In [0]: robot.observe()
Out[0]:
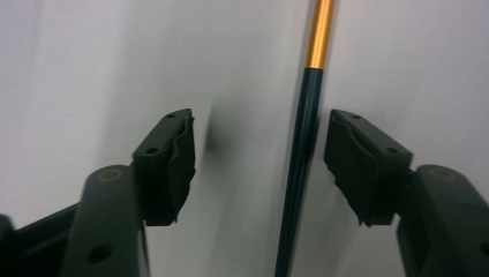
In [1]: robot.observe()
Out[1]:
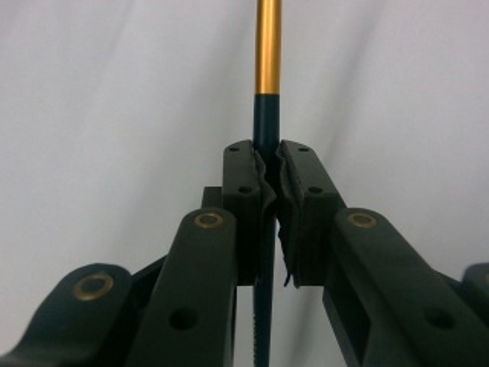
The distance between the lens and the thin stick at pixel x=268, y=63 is 0.11 m.
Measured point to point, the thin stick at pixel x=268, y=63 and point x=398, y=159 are 0.07 m apart.
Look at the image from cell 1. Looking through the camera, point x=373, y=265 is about 0.06 m away.
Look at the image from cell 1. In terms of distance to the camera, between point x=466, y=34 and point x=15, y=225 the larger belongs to point x=15, y=225.
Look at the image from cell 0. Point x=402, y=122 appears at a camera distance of 0.10 m.
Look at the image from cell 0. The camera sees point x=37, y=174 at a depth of 0.13 m.
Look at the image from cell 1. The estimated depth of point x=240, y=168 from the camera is 0.10 m.
